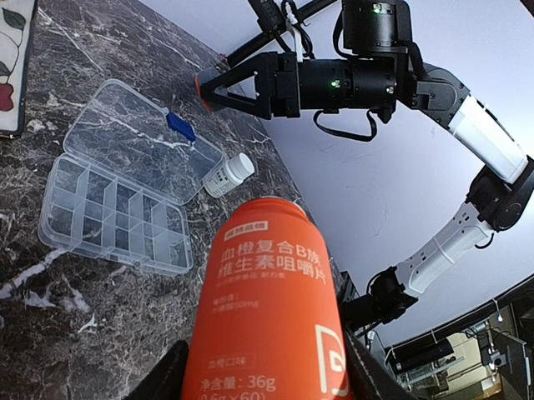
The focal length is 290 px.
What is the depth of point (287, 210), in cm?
12.1
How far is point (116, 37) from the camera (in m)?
0.318
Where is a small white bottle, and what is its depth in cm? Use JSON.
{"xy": [230, 174], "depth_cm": 32.8}
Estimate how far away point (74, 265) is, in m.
0.155
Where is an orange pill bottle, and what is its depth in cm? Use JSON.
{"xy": [267, 308], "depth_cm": 7.7}
